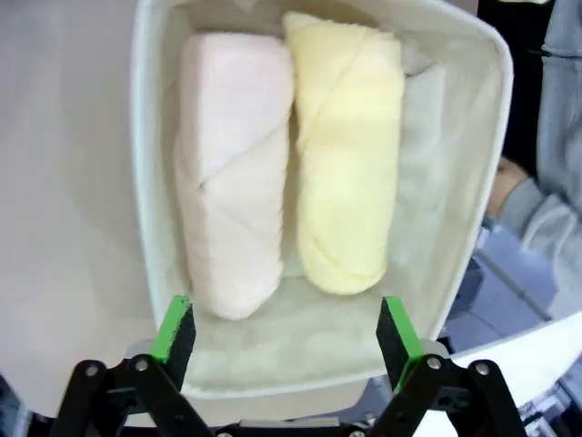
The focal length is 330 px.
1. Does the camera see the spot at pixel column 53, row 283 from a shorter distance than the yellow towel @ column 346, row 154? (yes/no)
No.
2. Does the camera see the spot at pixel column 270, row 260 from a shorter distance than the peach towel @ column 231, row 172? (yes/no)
No.
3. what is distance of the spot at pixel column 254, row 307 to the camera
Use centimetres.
About 26.1 cm.
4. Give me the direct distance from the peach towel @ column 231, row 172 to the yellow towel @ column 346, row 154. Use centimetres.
About 7.8 cm.
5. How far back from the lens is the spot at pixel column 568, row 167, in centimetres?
About 31.1 cm.
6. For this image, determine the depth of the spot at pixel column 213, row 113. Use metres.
About 0.177 m.
